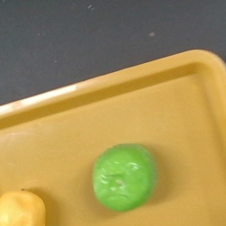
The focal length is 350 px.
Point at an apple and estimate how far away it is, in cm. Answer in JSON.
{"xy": [125, 176], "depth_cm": 36.8}
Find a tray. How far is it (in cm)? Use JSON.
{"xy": [209, 220], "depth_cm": 42.0}
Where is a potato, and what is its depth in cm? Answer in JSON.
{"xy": [17, 225], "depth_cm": 36.1}
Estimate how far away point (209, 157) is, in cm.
41.8
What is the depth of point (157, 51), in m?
0.42
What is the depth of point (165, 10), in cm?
41.6
